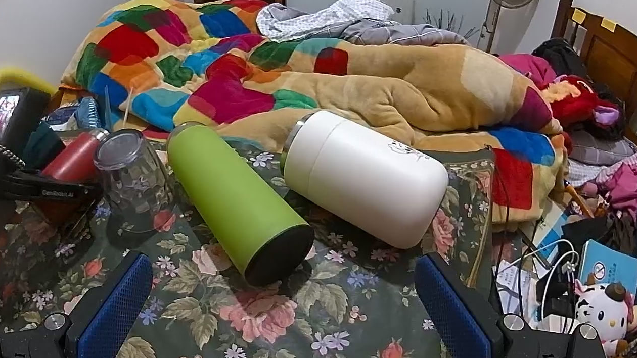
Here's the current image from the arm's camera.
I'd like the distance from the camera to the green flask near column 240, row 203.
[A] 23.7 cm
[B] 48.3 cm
A
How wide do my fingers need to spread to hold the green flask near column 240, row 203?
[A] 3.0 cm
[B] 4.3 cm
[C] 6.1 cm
C
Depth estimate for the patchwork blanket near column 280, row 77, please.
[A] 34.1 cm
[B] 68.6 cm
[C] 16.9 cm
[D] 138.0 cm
B
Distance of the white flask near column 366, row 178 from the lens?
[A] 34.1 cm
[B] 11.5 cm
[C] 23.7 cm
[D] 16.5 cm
C
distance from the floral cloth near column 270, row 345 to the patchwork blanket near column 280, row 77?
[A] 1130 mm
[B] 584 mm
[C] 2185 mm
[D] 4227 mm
B
